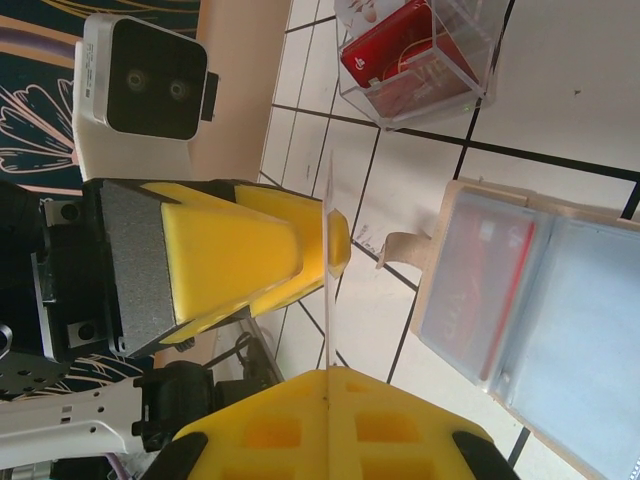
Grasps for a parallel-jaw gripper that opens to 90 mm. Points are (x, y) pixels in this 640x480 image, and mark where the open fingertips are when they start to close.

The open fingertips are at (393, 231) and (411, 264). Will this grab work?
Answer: Yes

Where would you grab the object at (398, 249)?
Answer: [[391, 230], [412, 265]]

